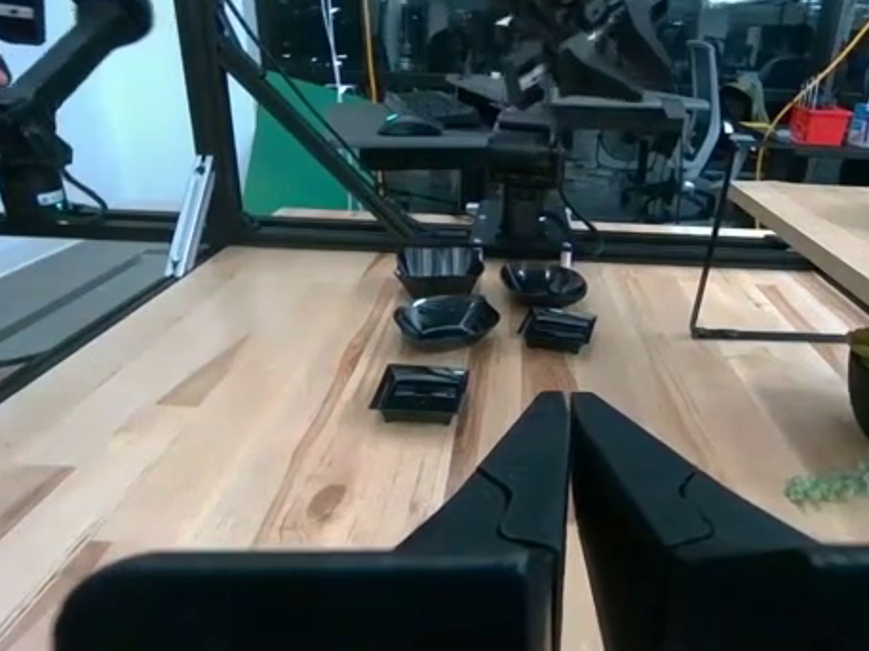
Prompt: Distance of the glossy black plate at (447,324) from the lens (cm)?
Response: 51.0 centimetres

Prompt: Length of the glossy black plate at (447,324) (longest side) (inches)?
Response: 3.4 inches

